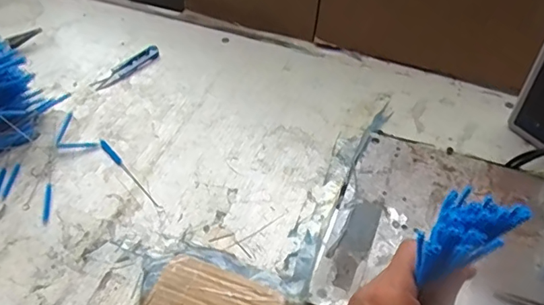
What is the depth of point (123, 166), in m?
0.540
